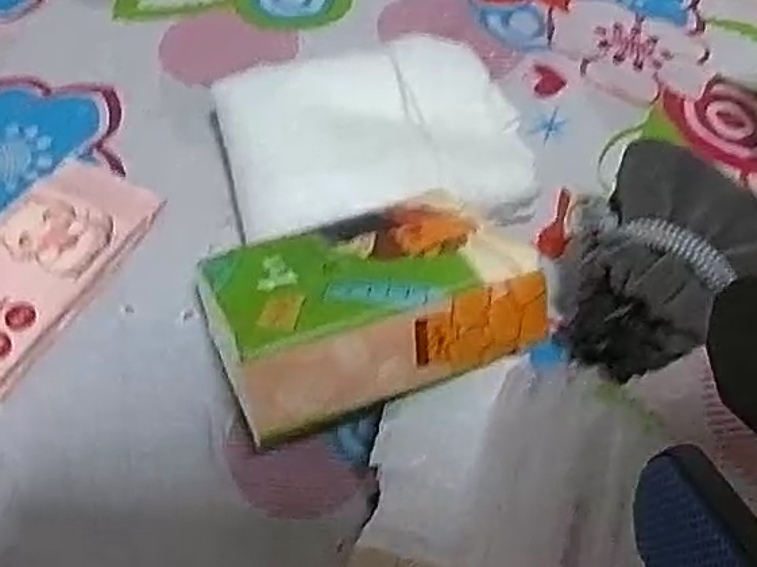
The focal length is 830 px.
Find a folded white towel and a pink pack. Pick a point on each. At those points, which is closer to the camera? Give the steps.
Folded white towel: at (371, 132), depth ≈ 24.1 cm
Pink pack: at (11, 308), depth ≈ 21.2 cm
Depths: 21.2 < 24.1
Closer: pink pack
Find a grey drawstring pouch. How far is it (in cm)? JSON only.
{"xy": [668, 267], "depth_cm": 18.4}
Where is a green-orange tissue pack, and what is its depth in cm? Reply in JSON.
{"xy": [371, 328], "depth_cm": 17.1}
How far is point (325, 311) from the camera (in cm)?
17.4
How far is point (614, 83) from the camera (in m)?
0.295
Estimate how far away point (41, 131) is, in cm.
27.9
